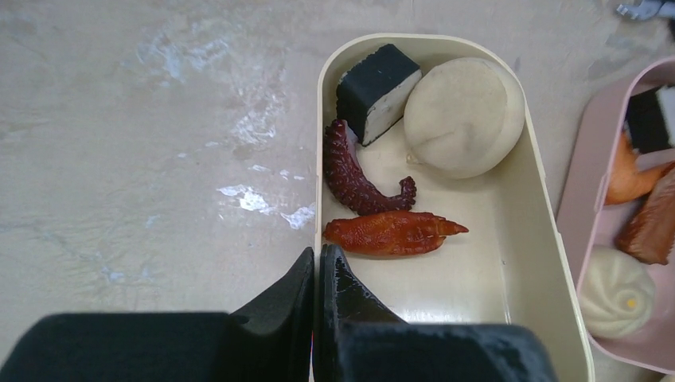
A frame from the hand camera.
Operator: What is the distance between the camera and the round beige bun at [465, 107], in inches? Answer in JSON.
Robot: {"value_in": 6.1}
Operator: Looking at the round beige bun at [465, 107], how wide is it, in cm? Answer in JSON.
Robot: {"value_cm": 5.3}
